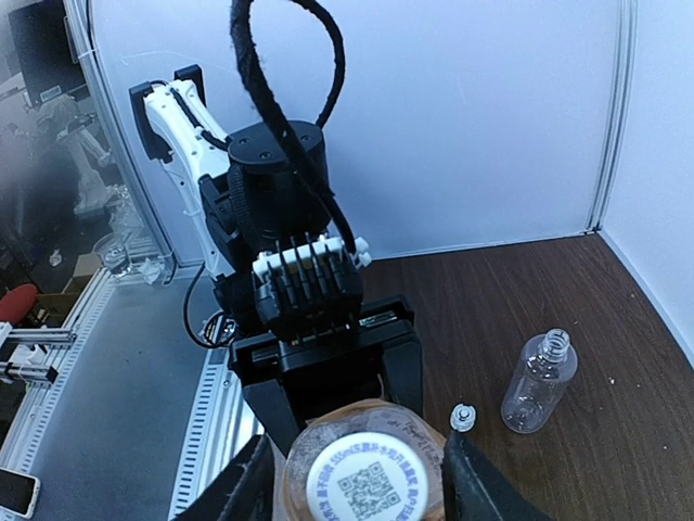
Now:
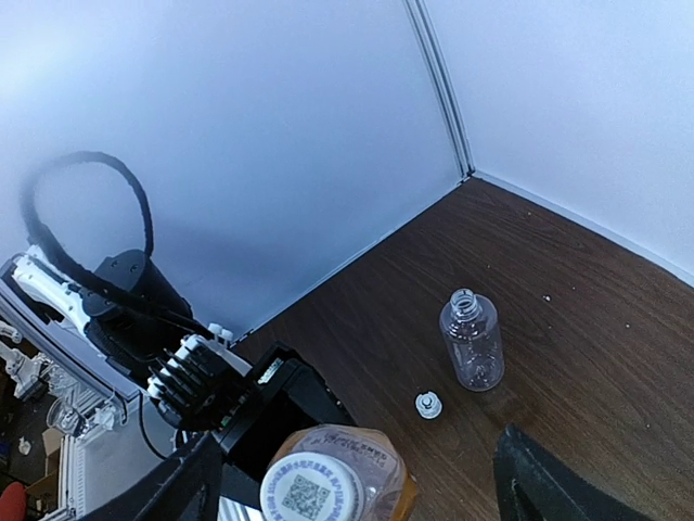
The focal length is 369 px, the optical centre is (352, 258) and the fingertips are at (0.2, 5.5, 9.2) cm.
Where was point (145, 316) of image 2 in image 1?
[308, 188]
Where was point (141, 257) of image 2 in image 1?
[316, 131]
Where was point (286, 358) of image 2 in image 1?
[401, 317]
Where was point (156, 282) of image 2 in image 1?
[318, 165]
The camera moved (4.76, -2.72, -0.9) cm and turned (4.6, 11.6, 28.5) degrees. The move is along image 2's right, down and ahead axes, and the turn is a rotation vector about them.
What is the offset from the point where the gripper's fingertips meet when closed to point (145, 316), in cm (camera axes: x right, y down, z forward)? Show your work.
Same point in image 1: (308, 188)
Lens distortion: too large to triangulate
Estimated depth ≈ 19.8 cm
Right of the camera ≈ -12.6 cm
Down from the camera ≈ 3.5 cm
From the fingertips = (right, down, depth) − fingertips = (-12.6, 3.5, 19.8) − (0.2, 5.5, 9.2) = (-12.8, -2.0, 10.6) cm
If I closed now, would that point be between the fingertips? no
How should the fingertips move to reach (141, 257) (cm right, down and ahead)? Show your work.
Same point in image 1: (316, 131)
Lens distortion: too large to triangulate
Estimated depth ≈ 21.1 cm
Right of the camera ≈ -13.6 cm
Down from the camera ≈ 0.0 cm
From the fingertips = (right, down, depth) − fingertips = (-13.6, 0.0, 21.1) − (0.2, 5.5, 9.2) = (-13.8, -5.5, 11.9) cm
If I closed now, would that point be between the fingertips? no
